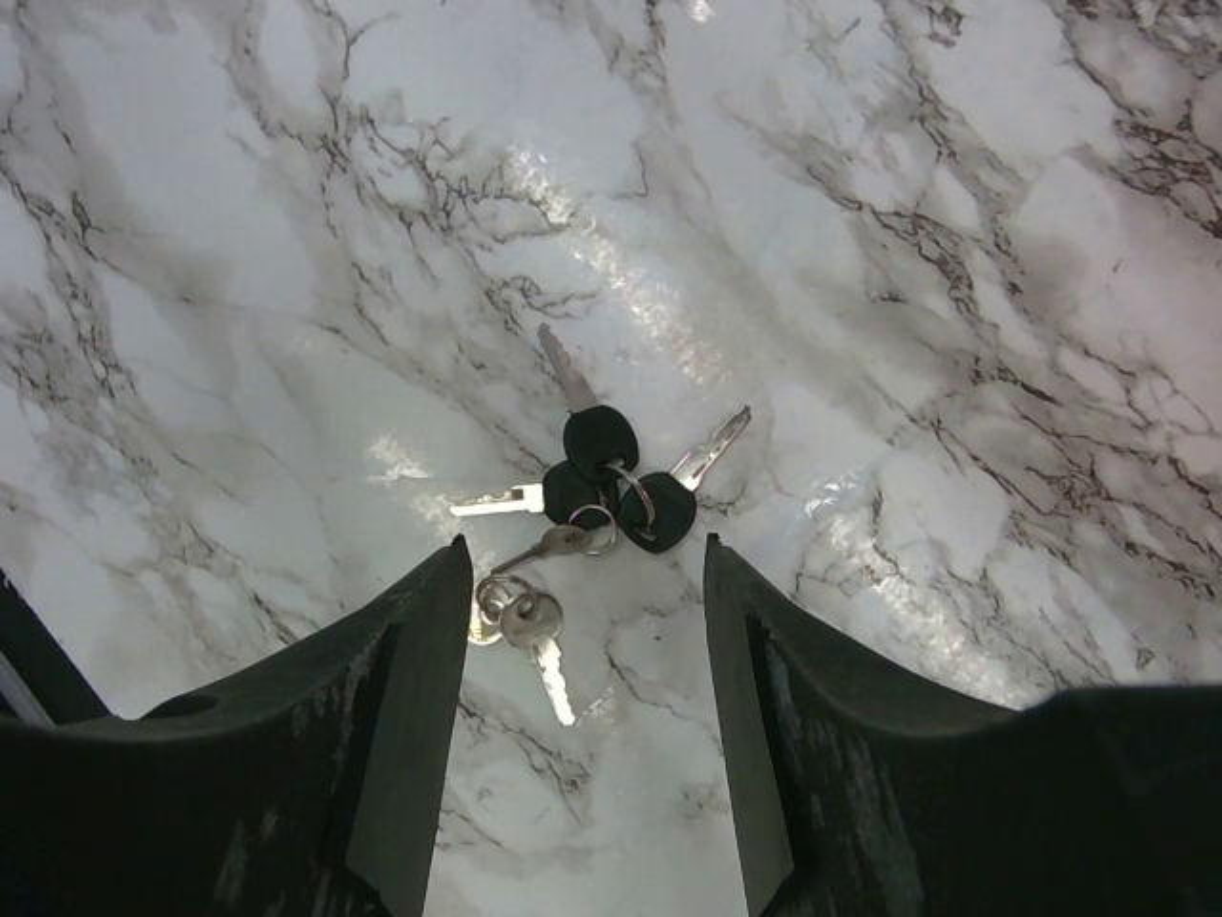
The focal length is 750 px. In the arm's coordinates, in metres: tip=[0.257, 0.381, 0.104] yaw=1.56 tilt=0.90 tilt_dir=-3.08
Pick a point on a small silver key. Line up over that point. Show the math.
Small silver key: pixel (562, 539)
Where the gripper would land: (620, 533)
Offset right in the picture ~ -0.019 m
Offset up in the picture ~ -0.001 m
Picture right, in the arm's axes = (cos(yaw), sin(yaw)) = (cos(1.56), sin(1.56)) = (0.011, 1.000)
Picture up, in the arm's axes = (-sin(yaw), cos(yaw)) = (-1.000, 0.011)
Move = offset right * picture right + offset up * picture up = -0.019 * (0.011, 1.000) + (-0.001) * (-1.000, 0.011) = (0.001, -0.019) m
New position = tip + move = (0.257, 0.381) + (0.001, -0.019) = (0.258, 0.362) m
Distance to move = sqrt(0.001**2 + (-0.019)**2) = 0.019 m
Already lined up (within 0.02 m)? 0.019 < 0.02, so yes
